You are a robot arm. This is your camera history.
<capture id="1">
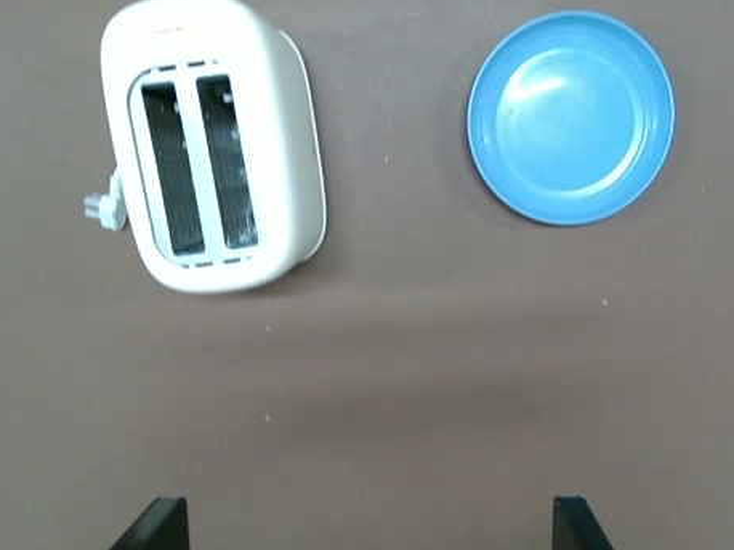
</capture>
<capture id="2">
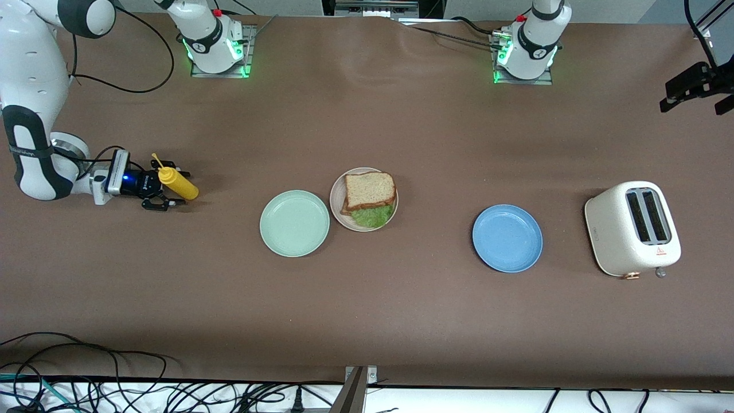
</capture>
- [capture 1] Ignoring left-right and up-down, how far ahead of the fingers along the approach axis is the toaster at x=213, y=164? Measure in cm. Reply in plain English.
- Around 31.7 cm to go.
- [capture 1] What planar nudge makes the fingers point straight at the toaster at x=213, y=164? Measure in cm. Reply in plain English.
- The move is 14.1 cm left and 12.0 cm up.
